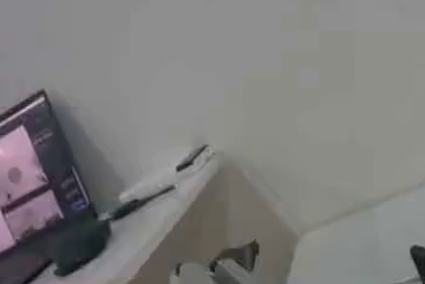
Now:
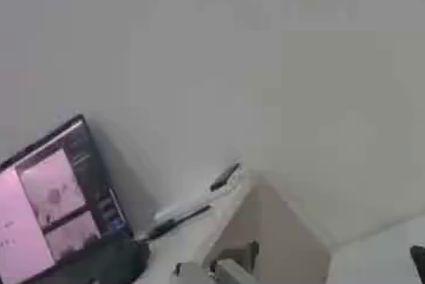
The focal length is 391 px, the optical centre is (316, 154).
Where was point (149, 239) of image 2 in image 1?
[112, 219]
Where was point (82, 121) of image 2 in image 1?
[44, 97]
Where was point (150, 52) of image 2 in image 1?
[116, 28]
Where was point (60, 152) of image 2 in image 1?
[21, 129]
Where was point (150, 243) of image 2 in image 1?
[112, 222]
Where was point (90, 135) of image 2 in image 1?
[52, 112]
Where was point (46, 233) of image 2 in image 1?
[6, 212]
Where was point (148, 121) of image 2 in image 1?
[113, 99]
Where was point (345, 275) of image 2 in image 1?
[312, 259]
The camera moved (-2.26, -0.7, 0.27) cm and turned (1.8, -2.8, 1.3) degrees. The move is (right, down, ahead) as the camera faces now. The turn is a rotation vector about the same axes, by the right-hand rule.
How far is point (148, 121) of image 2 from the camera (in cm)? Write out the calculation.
Match in image 1: (113, 99)
Lens distortion: small
With the camera's turn undone = (113, 99) rotated by (-1.8, 2.8, -1.3) degrees = (136, 117)
Shift in x = 136 - 148 = -12 px
Pixels from centre = 136 - 316 = -180 px
Depth = (focal length · move right - pixels from centre · move ahead) / shift = (391 · (-2.26) - (-180) · 0.27) / (-12) = (-883.66 - (-48.6)) / (-12) = -835.06 / (-12) = 69.6 cm
